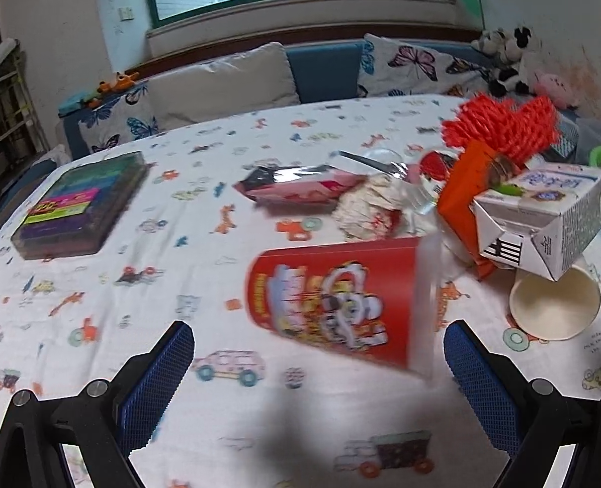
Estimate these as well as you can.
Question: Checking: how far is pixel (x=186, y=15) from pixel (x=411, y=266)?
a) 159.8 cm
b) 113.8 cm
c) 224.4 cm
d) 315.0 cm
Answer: c) 224.4 cm

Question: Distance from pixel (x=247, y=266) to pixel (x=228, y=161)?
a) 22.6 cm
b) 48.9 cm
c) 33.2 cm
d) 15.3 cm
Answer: a) 22.6 cm

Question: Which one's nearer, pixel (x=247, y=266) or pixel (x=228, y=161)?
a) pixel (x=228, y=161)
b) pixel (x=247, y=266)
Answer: b) pixel (x=247, y=266)

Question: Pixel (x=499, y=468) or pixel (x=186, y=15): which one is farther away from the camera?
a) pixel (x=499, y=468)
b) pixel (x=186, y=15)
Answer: b) pixel (x=186, y=15)

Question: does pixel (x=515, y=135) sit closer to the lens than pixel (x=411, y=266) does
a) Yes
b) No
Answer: b) No

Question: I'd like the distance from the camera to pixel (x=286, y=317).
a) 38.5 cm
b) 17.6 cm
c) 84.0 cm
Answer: b) 17.6 cm

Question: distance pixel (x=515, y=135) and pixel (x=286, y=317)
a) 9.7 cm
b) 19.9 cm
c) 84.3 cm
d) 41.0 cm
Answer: b) 19.9 cm

